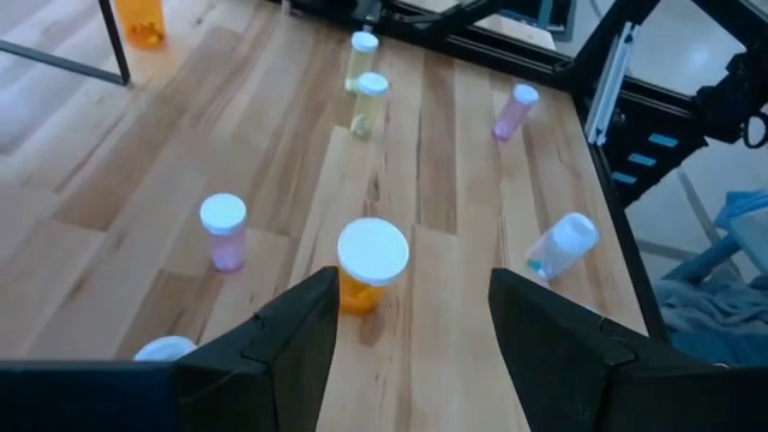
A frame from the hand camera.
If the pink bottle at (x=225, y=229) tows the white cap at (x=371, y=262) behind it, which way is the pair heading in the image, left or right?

left

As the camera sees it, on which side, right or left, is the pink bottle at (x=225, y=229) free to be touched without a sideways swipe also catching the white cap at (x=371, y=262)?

left

